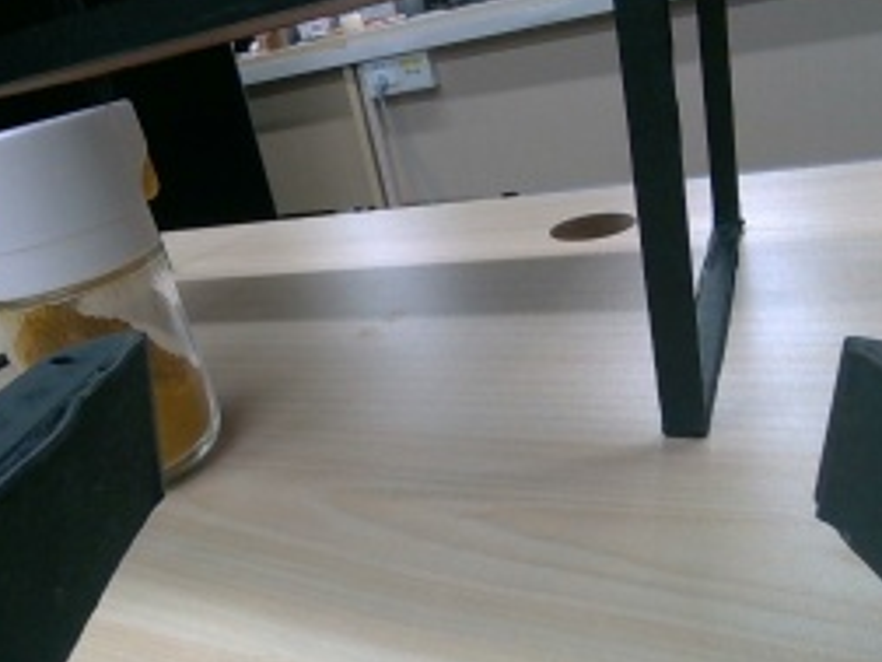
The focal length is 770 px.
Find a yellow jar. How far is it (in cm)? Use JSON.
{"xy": [75, 278], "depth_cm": 26.5}
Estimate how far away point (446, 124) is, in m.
1.552
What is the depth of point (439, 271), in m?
0.493
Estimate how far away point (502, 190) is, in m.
1.567
